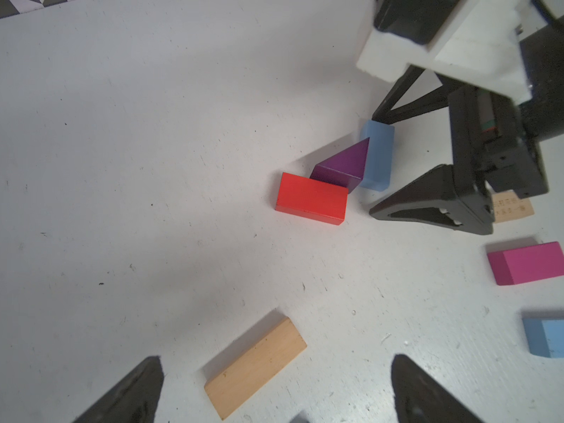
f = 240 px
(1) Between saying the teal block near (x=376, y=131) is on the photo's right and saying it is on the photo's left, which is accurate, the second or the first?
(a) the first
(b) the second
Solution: (a)
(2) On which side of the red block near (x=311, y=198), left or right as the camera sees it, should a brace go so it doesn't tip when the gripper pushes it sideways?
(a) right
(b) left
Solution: (a)
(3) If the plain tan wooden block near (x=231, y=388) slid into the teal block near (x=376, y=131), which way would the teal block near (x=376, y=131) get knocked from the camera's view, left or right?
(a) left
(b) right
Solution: (b)
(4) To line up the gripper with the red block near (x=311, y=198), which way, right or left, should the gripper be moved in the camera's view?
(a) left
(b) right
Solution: (b)
